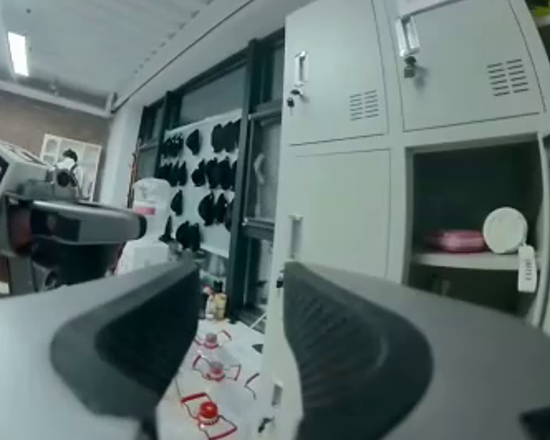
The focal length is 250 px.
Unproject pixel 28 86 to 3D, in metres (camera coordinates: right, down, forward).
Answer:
(-4.185, -1.940, 2.608)

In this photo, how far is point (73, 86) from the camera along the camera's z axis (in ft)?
10.441

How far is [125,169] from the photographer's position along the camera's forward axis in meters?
3.457

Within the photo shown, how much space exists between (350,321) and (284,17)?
6.621 feet

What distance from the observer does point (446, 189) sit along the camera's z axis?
0.575m

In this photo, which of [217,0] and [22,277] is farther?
[217,0]

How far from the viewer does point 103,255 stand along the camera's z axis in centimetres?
24.0

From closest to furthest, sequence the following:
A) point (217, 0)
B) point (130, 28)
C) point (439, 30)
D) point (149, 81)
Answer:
point (439, 30) → point (217, 0) → point (130, 28) → point (149, 81)

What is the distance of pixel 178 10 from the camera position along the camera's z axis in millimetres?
1621

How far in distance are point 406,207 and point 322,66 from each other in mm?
397

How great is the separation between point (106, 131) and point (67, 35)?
7.284 feet

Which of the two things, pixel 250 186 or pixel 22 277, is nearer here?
pixel 22 277

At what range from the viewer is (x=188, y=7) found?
1.590 metres

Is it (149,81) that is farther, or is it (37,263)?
(149,81)

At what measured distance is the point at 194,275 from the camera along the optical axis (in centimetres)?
10.7

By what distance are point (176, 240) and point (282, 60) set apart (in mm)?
1991

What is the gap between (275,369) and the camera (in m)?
0.664

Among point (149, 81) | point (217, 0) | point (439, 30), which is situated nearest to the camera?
point (439, 30)

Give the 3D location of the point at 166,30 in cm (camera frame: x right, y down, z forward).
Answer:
(-110.8, -190.1, 190.4)

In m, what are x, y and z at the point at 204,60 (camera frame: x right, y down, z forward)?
(-0.695, -1.580, 2.084)

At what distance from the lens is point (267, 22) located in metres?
1.498

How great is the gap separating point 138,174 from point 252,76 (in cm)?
253.1

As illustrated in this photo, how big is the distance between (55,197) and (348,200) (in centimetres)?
51.1
